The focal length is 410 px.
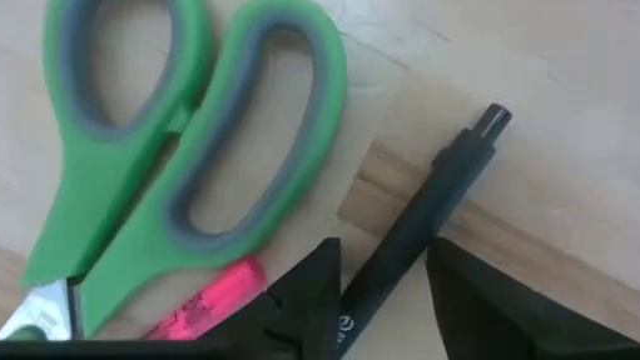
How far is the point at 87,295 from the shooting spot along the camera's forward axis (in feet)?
0.35

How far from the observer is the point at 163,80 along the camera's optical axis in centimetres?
9.5

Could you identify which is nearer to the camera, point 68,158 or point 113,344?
point 113,344

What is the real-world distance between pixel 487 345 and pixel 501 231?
0.125 feet

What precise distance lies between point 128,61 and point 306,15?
4.5cm

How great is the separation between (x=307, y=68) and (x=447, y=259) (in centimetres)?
5.6

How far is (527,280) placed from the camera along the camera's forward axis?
101mm

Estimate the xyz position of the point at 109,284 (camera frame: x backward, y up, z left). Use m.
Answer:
(-0.105, -0.026, 0.052)

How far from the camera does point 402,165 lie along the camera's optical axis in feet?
0.33

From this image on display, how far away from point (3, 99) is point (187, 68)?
50 millimetres

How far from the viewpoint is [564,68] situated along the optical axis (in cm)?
9.4

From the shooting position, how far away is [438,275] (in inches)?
3.71

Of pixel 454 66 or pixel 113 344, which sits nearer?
pixel 113 344

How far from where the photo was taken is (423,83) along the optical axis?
0.318ft

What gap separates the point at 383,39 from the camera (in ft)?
0.32

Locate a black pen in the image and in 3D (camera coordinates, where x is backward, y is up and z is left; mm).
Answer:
(428, 215), at (-94, -8, -26)

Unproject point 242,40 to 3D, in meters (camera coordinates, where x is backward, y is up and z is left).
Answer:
(-0.092, 0.031, 0.017)

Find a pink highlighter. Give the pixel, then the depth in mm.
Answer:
(203, 314), 104 mm
